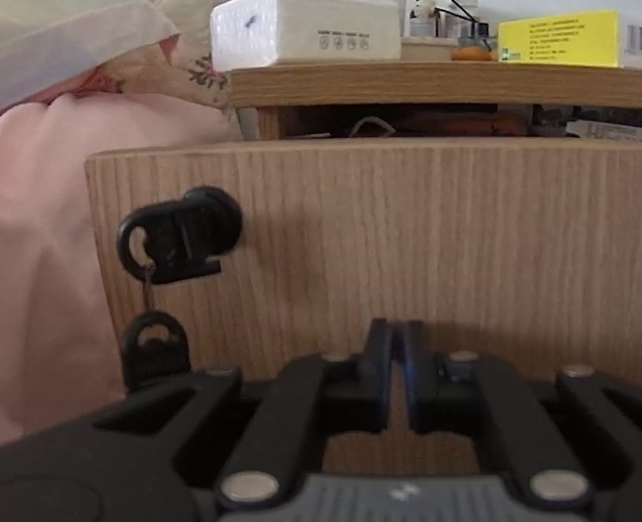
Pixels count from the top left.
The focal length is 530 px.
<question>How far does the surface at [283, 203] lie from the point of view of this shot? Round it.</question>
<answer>Around 16 cm.</answer>
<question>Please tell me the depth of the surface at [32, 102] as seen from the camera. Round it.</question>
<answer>36 cm or so.</answer>
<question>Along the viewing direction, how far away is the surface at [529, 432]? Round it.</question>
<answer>I'd estimate 7 cm.</answer>
